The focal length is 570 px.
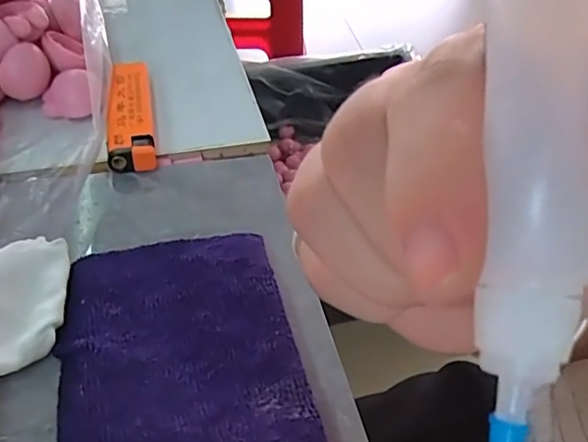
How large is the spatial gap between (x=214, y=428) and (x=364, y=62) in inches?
44.59

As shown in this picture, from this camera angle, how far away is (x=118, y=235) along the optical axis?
24.8 cm

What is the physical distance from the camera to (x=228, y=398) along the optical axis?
191 millimetres

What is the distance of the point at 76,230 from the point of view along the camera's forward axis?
0.25 m

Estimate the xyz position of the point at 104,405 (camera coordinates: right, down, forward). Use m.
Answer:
(-0.063, 0.062, 0.182)

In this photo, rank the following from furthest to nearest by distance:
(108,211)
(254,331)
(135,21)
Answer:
(135,21), (108,211), (254,331)

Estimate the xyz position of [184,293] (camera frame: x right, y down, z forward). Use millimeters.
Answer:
(-43, 29, 220)

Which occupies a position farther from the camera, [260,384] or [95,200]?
[95,200]

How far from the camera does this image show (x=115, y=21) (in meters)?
0.37

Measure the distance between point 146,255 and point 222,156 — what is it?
0.09 meters

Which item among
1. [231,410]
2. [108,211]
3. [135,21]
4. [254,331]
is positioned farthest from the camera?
[135,21]

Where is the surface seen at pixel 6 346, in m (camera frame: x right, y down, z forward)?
(-0.102, 0.044, 0.191)

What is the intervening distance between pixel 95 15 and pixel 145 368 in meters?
0.21

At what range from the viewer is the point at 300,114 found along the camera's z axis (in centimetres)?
120.6

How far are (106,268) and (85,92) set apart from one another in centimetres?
11.6

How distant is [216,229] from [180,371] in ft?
0.25

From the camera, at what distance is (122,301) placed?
0.21 m

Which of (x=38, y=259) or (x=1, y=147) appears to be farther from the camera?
(x=1, y=147)

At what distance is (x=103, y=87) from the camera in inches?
11.75

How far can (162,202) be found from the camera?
264mm

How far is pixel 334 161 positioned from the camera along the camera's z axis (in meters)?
0.12

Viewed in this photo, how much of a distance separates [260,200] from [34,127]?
0.421ft

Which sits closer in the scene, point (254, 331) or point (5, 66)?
point (254, 331)
